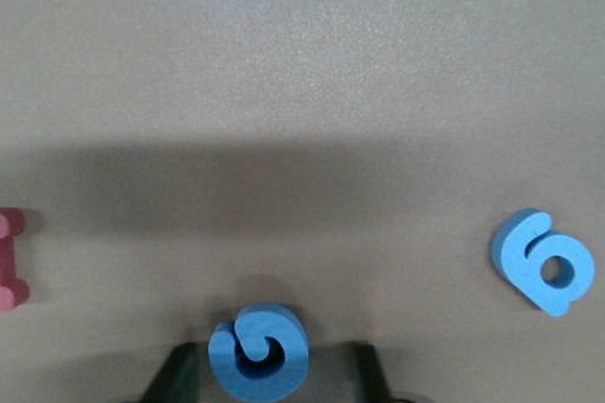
**Question:** Width across the curled blue letter at (x=258, y=352), please. Tell me briefly.
**Answer:** I'd put it at 0.032m.

**Question:** Compute the depth of the curled blue letter at (x=258, y=352) in camera coordinates. Tell me briefly.
**Answer:** Roughly 0.148m.

